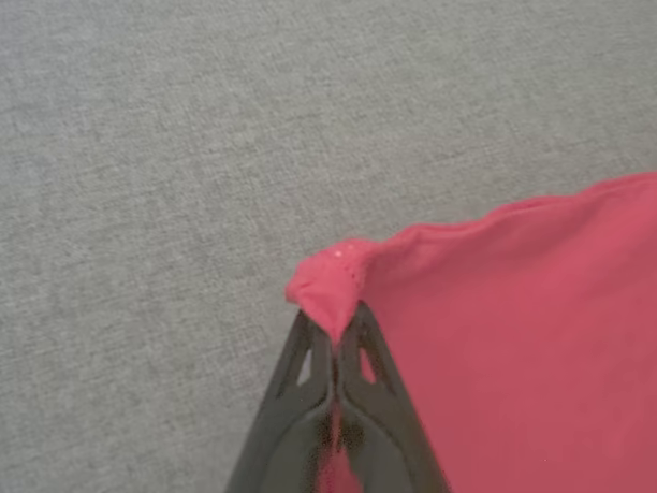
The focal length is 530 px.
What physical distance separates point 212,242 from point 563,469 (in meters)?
0.117

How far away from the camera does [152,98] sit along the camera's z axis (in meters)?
0.174

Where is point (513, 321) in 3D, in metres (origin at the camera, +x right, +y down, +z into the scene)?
(0.055, 0.022, 0.153)

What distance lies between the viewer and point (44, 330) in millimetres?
138

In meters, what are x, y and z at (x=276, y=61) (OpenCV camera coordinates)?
(-0.018, -0.066, 0.189)

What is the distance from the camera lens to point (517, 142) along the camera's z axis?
0.623 ft

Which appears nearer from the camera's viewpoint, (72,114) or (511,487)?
(511,487)

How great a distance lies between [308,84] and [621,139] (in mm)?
121

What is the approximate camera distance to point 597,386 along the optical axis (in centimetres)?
14.9

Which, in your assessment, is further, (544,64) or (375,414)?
(544,64)

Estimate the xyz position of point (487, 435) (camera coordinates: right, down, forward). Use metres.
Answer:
(0.043, 0.051, 0.140)

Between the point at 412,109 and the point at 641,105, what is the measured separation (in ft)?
0.321

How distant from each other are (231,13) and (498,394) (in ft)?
0.528

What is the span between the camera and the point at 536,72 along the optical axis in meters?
0.207

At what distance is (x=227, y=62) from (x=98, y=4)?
5.3cm

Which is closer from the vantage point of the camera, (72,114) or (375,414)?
(375,414)

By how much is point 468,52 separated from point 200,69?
10.2 centimetres

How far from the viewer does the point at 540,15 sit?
22.3 centimetres

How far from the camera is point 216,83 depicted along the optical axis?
18.1 cm

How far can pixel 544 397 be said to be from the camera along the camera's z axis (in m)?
0.146

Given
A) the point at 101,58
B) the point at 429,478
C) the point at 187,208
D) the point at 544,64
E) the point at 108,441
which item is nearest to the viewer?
the point at 429,478

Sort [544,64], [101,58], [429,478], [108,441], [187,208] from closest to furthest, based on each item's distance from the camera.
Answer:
[429,478], [108,441], [187,208], [101,58], [544,64]

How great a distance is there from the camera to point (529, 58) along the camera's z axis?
21.0 cm
